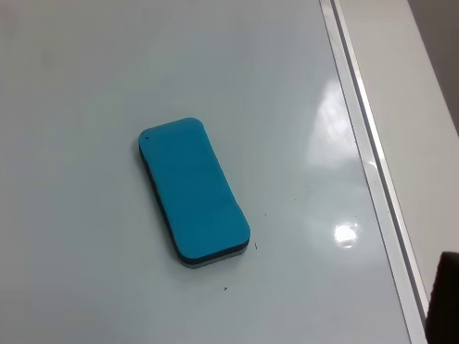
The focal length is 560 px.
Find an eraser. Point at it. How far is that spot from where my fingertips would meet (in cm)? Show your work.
Where the fingertips would meet: at (202, 318), depth ≈ 12.0 cm
Eraser: at (192, 190), depth ≈ 38.6 cm
Ahead = object depth − fingertip depth = 38.6 − 12.0 = 26.6 cm
Right of the fingertips ≈ 0.4 cm
Down from the fingertips ≈ -2.0 cm
Distance = √(ahead² + right² + down²) = √(26.6² + 0.4² + (-2.0)²) = 26.7 cm
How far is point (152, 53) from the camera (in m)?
0.48
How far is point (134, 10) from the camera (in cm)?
50.7
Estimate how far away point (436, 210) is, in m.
0.40
